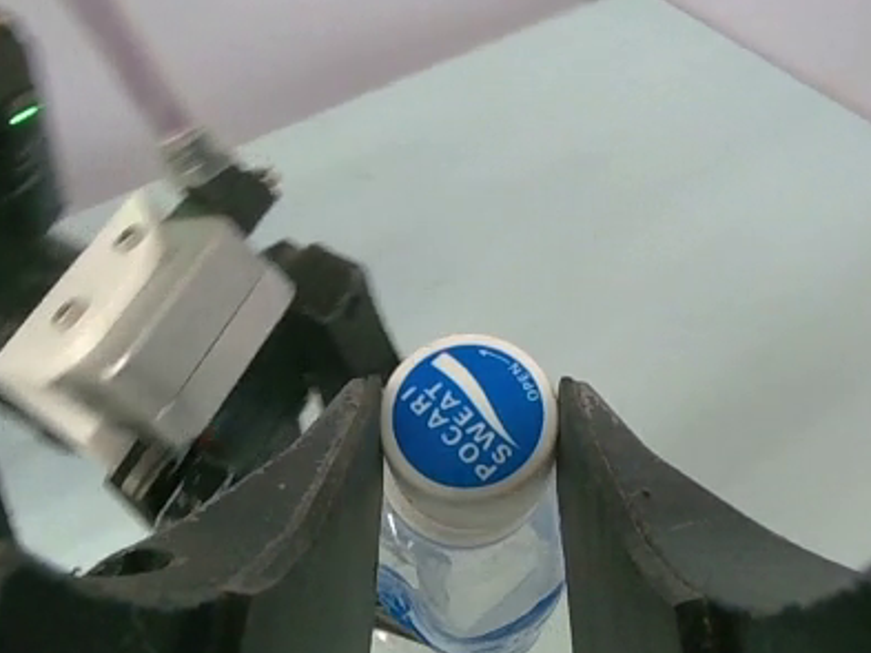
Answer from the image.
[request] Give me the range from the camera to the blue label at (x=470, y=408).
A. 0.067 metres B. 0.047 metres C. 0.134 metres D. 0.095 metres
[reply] C
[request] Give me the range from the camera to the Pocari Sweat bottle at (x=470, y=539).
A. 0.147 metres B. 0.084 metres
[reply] A
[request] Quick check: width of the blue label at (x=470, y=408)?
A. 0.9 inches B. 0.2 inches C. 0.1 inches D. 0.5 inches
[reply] A
